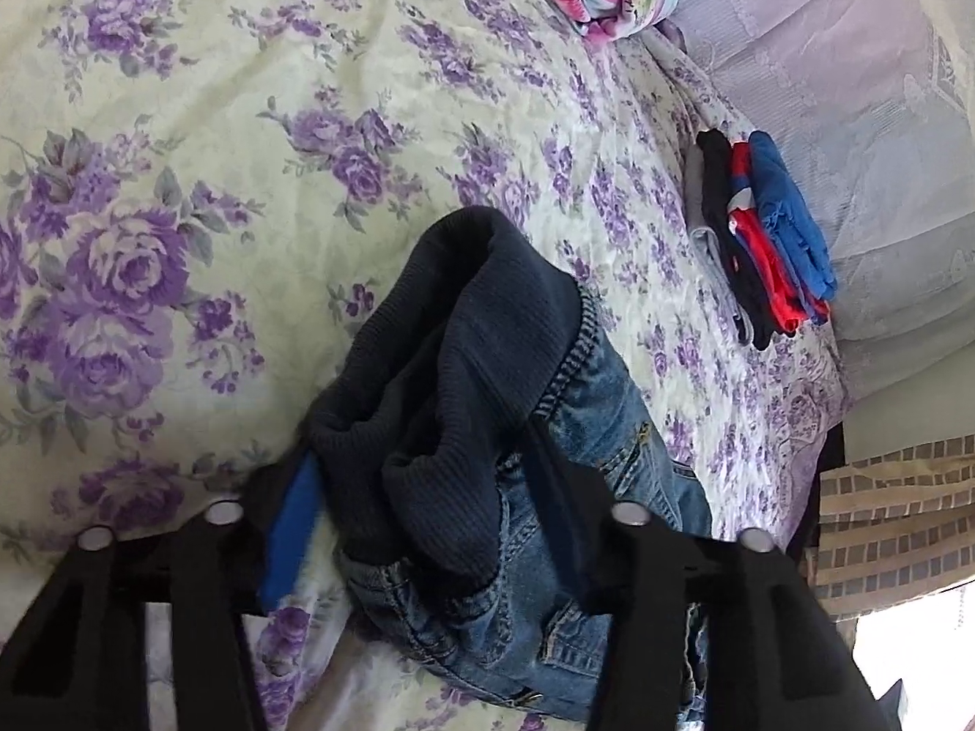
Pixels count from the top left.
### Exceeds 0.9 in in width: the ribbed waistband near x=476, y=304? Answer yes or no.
yes

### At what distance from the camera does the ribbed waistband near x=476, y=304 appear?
11.9 cm from the camera.

